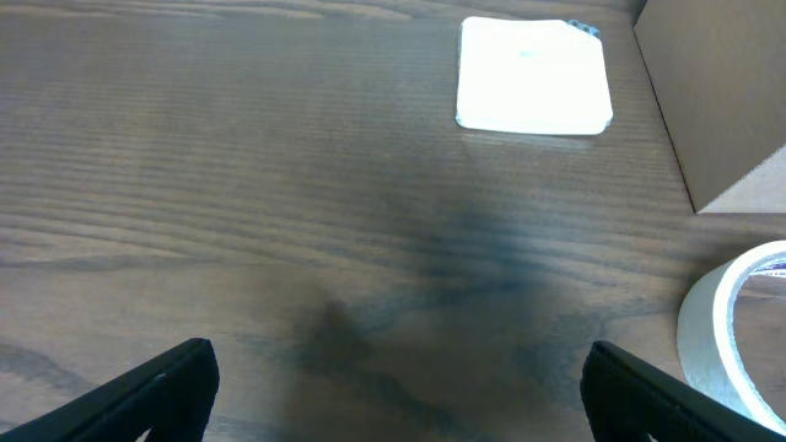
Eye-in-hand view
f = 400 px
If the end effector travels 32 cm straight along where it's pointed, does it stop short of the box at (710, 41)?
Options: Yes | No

No

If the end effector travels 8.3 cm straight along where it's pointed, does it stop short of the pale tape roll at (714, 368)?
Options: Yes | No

No

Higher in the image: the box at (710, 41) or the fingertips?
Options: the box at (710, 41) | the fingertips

the box at (710, 41)

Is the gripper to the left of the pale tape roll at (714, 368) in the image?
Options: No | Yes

Yes

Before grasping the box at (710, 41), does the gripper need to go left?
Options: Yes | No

No

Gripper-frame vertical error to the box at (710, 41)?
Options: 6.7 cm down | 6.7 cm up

6.7 cm up

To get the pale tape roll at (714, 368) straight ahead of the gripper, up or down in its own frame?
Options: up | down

down

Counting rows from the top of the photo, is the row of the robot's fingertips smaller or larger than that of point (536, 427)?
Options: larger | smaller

smaller

